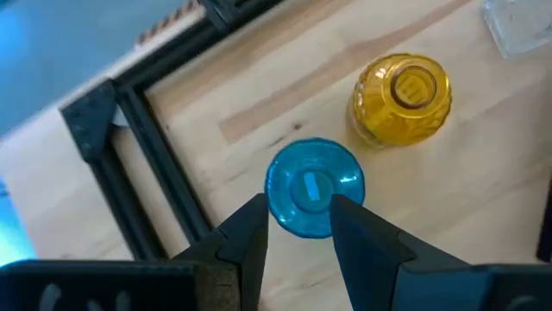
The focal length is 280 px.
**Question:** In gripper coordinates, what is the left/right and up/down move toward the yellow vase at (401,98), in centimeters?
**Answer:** Right: 6.1 centimeters; up: 3.3 centimeters.

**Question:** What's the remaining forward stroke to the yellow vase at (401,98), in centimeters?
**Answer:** 6.5 centimeters.

